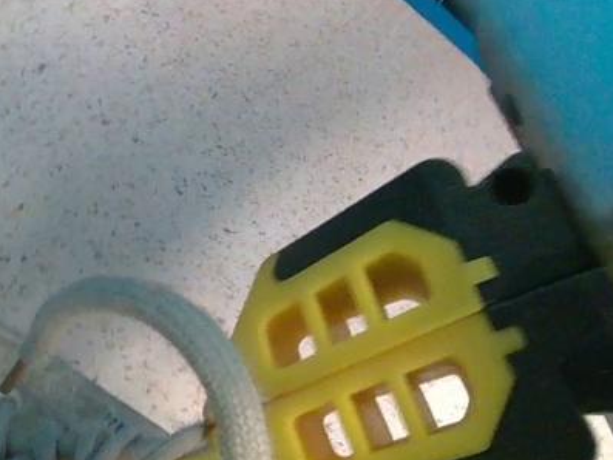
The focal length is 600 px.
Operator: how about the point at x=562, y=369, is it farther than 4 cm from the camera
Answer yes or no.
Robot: yes
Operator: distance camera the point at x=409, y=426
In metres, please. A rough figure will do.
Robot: 0.10 m
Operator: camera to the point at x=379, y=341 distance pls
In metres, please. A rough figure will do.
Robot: 0.10 m
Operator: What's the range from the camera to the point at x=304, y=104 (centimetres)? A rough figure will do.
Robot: 41 cm
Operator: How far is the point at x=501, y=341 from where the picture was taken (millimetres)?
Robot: 93 mm
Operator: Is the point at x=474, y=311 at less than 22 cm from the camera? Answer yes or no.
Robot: yes
